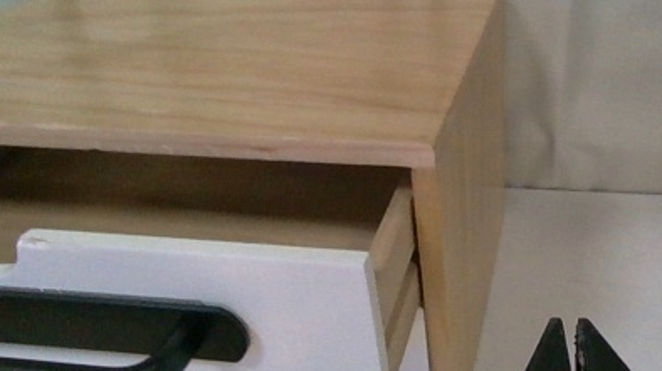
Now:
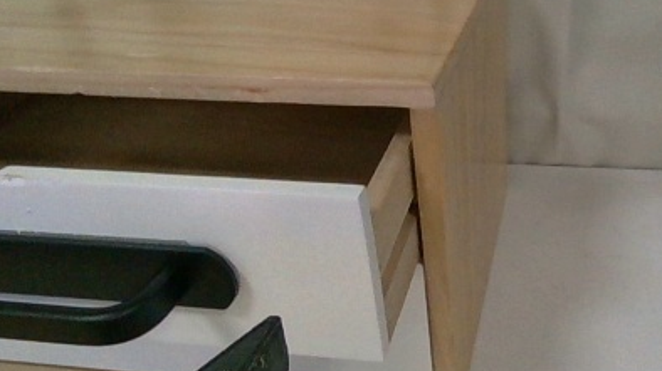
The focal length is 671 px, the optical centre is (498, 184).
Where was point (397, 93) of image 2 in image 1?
[399, 153]
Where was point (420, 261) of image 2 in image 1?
[421, 305]
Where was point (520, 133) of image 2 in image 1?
[517, 159]
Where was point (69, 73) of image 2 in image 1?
[86, 130]
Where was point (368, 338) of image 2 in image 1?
out of view
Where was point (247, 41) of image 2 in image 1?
[255, 94]
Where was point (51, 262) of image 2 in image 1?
[72, 319]
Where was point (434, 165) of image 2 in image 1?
[434, 219]
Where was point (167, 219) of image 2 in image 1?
[183, 280]
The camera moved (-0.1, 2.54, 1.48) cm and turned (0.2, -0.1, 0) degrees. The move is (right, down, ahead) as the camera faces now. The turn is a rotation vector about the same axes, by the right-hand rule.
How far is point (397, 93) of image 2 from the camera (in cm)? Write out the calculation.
In image 1: (399, 153)
Lens distortion: small
Corrected for the turn = (399, 153) rotated by (-0.2, 0.1, 0) degrees = (400, 155)
Shift in y = 155 - 93 = 62 px
Pixels from centre = 155 - 184 = -29 px
Depth = (focal length * move down - pixels from centre * move ahead) / shift = (671 * 2.54 - (-29) * 1.48) / 62 = (1704.34 - (-42.92)) / 62 = 1747.26 / 62 = 28.2 cm
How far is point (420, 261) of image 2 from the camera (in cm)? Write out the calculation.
In image 1: (421, 305)
Lens distortion: small
Corrected for the turn = (421, 305) rotated by (-0.2, 0.1, 0) degrees = (422, 307)
Shift in y = 307 - 261 = 46 px
Pixels from centre = 307 - 184 = 123 px
Depth = (focal length * move down - pixels from centre * move ahead) / shift = (671 * 2.54 - 123 * 1.48) / 46 = (1704.34 - 182.04) / 46 = 1522.3 / 46 = 33.1 cm
